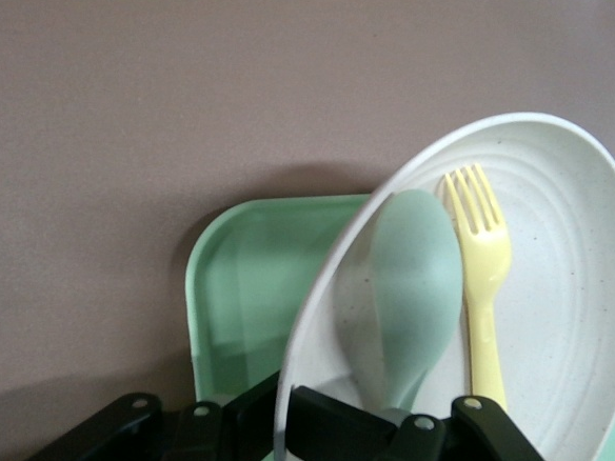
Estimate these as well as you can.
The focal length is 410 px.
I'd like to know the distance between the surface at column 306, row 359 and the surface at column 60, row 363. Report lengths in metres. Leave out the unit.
0.093
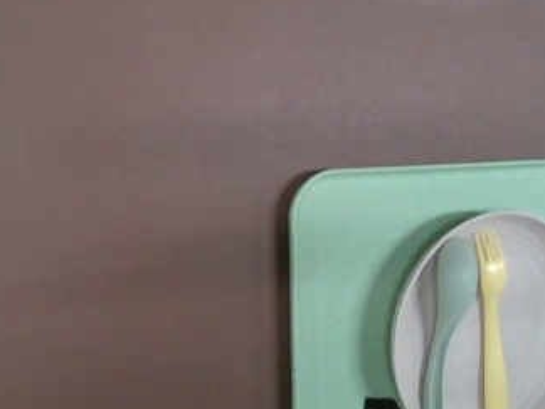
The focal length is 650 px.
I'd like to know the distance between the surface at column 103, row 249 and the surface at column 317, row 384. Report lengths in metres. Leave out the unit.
0.193
